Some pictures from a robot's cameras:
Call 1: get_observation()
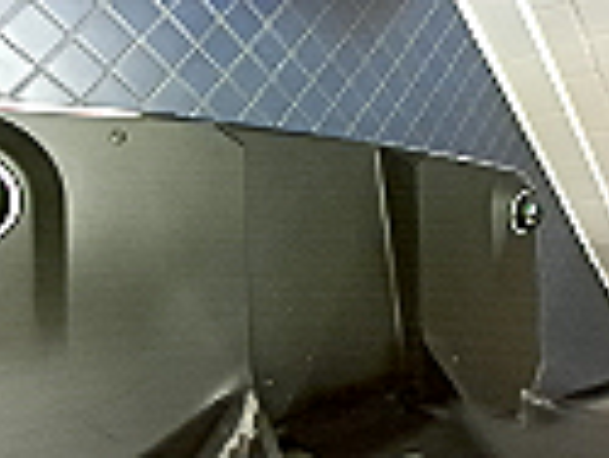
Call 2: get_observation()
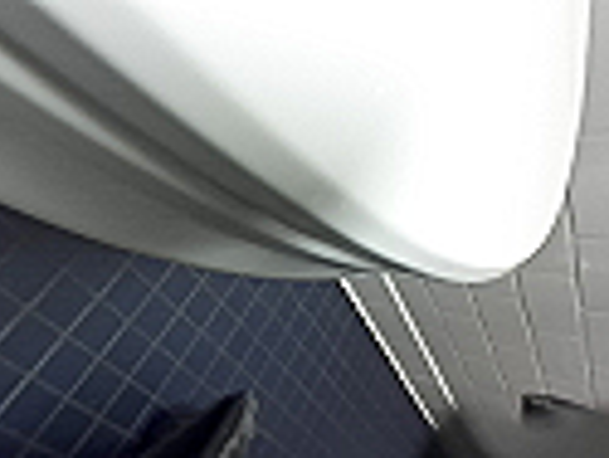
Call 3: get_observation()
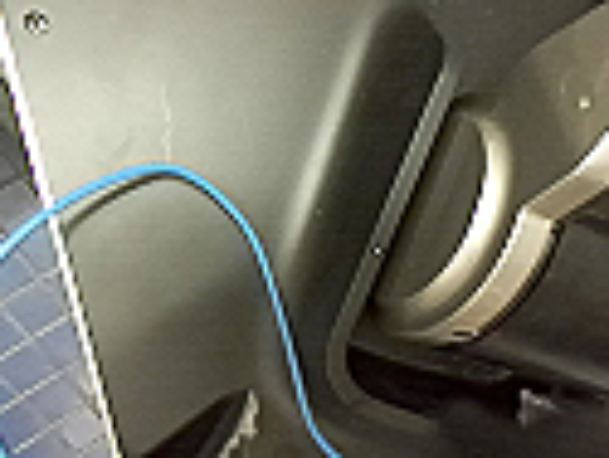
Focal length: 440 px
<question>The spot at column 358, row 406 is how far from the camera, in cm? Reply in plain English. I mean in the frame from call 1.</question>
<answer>I'd estimate 41.4 centimeters.</answer>
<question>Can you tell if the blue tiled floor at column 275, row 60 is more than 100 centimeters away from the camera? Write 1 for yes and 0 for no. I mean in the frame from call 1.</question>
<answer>0</answer>
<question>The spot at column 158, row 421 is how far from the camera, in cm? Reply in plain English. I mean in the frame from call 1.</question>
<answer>Looks like 29.7 centimeters.</answer>
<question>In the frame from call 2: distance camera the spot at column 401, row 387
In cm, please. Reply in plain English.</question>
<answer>Estimated at 113.2 centimeters.</answer>
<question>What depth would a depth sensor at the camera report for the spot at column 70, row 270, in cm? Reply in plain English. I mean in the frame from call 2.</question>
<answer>The depth is 49.9 centimeters.</answer>
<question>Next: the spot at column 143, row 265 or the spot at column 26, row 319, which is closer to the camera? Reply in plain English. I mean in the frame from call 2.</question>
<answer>The closer one is the spot at column 26, row 319.</answer>
